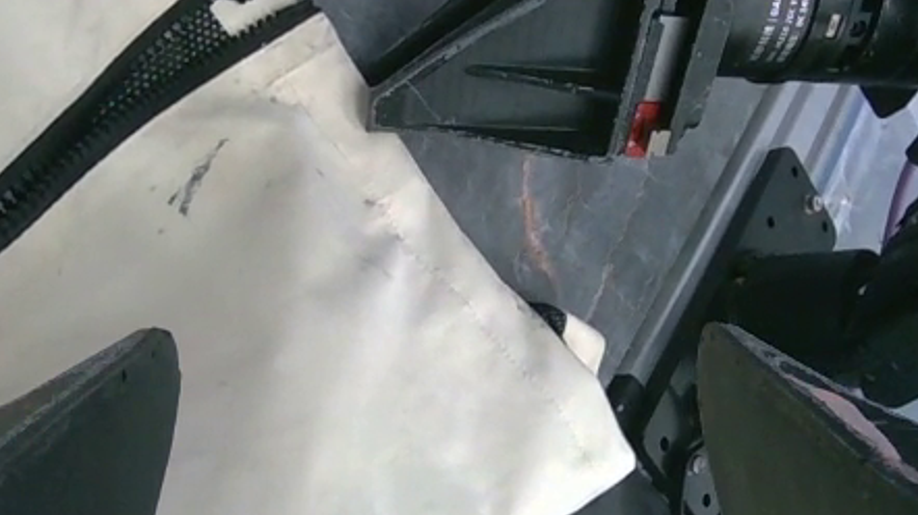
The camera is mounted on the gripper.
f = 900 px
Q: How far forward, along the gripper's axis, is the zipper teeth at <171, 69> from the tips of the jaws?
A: About 123mm.
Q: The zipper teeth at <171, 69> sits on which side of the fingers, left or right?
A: Left.
